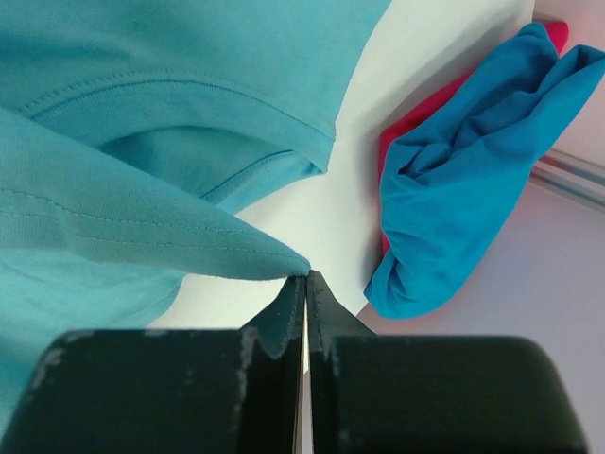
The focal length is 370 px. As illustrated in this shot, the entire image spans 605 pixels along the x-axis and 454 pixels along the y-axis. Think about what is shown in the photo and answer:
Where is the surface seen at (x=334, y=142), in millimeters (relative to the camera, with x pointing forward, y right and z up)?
(201, 15, 47)

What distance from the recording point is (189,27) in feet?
0.429

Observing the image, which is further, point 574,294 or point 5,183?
point 574,294

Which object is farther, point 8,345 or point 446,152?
point 446,152

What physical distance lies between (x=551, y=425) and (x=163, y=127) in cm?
14.0

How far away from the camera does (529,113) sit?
224mm

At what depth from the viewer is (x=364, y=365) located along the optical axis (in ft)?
0.119

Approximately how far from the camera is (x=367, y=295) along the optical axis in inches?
13.67

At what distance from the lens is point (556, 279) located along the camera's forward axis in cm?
35.4

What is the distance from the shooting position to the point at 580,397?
1.003 feet

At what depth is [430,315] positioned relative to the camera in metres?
0.385

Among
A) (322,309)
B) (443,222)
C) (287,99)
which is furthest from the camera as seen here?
(443,222)

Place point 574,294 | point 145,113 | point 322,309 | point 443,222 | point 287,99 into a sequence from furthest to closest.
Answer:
1. point 574,294
2. point 443,222
3. point 287,99
4. point 145,113
5. point 322,309

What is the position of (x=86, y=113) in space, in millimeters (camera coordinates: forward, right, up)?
(119, -72, 38)

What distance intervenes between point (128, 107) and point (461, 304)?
13.99 inches

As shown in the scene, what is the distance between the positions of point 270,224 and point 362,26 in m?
0.114

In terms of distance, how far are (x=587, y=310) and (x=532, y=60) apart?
232mm

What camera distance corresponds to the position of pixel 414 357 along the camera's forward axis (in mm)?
37

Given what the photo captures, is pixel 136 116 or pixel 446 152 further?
pixel 446 152

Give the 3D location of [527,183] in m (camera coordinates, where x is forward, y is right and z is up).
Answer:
(0.409, 0.247, 0.051)

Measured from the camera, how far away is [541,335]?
0.338 metres

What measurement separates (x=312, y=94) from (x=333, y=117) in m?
0.020

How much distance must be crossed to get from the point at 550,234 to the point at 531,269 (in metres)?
0.043
